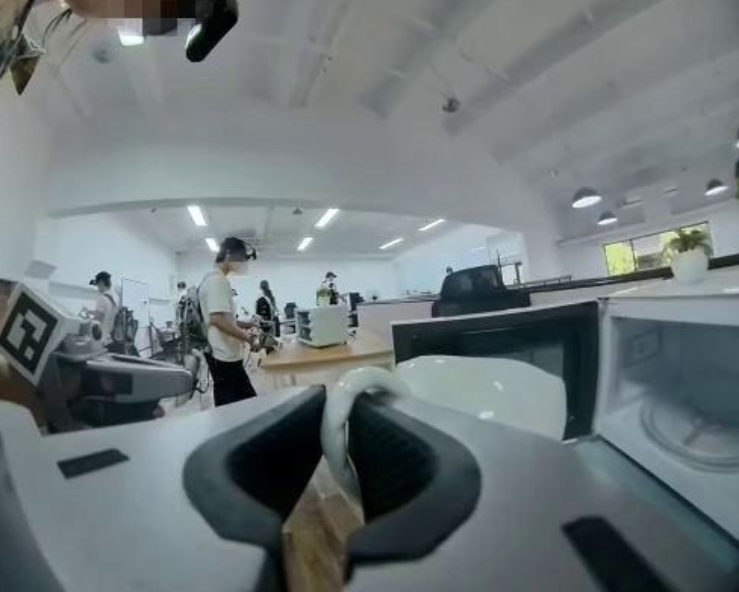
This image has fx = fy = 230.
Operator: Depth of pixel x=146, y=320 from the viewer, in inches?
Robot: about 122.6 in
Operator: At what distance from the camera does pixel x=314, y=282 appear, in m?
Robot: about 4.914 m
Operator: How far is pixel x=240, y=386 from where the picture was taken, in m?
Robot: about 1.297 m
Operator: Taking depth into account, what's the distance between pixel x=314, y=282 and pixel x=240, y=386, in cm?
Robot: about 374.9 cm
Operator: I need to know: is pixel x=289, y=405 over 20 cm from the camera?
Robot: no
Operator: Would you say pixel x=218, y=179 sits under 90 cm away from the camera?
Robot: no
